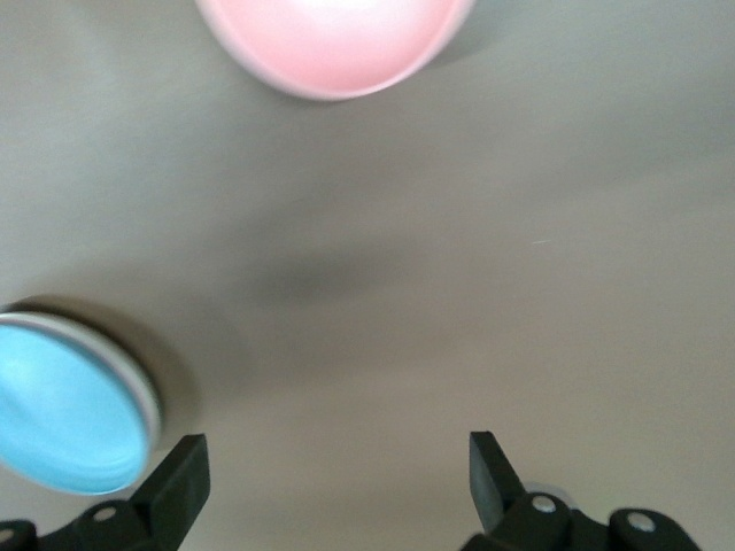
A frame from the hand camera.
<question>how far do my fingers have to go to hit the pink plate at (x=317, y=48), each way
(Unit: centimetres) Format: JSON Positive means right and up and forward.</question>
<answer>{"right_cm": -1.8, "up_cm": 17.9, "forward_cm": 10.9}</answer>
